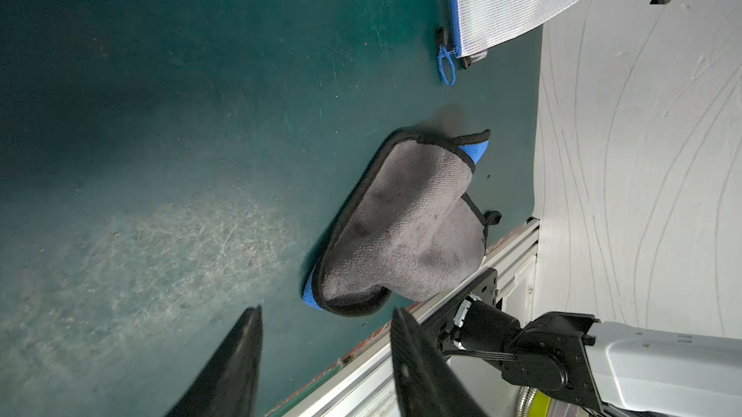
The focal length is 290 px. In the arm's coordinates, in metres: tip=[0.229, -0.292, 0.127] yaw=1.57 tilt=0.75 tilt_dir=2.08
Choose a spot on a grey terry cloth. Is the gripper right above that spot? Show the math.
Grey terry cloth: at (407, 244)
Where the gripper would land: (216, 231)
Error right in the picture ≈ 0.148 m
Error up in the picture ≈ -0.033 m
Picture right, in the arm's axes = (cos(yaw), sin(yaw)) = (cos(1.57), sin(1.57)) = (0.001, 1.000)
Picture up, in the arm's axes = (-sin(yaw), cos(yaw)) = (-1.000, 0.001)
Move = error right · picture right + error up · picture up = 0.148 · (0.001, 1.000) + (-0.033) · (-1.000, 0.001) = (0.033, 0.148) m
Target = tip + move = (0.229, -0.292) + (0.033, 0.148) = (0.262, -0.144) m
Distance to move = √(0.033² + 0.148²) = 0.152 m
Lined up (within 0.02 m)? 0.152 ≥ 0.02, so no
